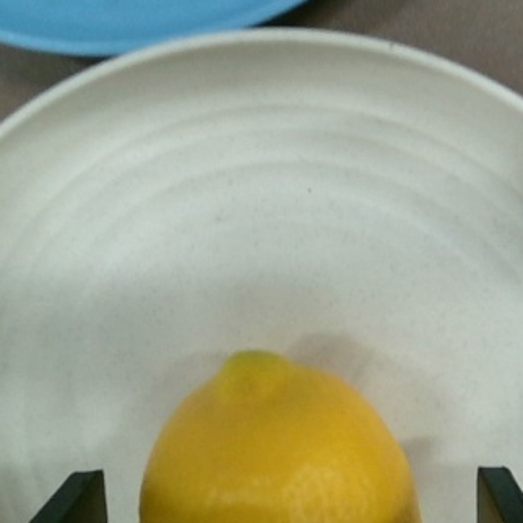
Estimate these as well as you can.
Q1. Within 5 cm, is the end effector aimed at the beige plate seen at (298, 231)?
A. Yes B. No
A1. B

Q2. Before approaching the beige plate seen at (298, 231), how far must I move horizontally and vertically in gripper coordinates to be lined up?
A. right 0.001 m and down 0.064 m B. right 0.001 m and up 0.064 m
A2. B

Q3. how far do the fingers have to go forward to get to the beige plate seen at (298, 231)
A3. 0.015 m

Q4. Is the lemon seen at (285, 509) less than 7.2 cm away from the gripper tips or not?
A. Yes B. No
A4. A

